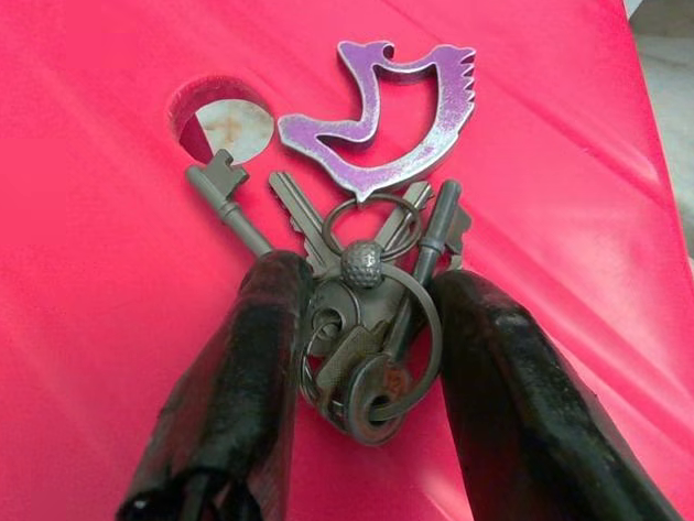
Input: Please report the distance between the lens and the keys at column 359, row 317. Reply in plain English.
Output: About 10.9 centimeters from the camera.
Input: Taking depth into account, what's the distance between the keys at column 359, row 317 and the purple bird-shaped fob at column 382, row 119? Reply in plain English.
Output: ~6.0 centimeters
Input: How far is the purple bird-shaped fob at column 382, row 119 from me, looking through this camera? Reply in plain English.
Output: The camera is 13.1 centimeters from the purple bird-shaped fob at column 382, row 119.
Input: distance camera pixel column 51, row 17
Reply in plain English.
Output: Maybe 14.3 centimeters.
Input: What depth does the camera see pixel column 248, row 158 at? Reply in plain English.
Output: It's 13.1 centimeters away.
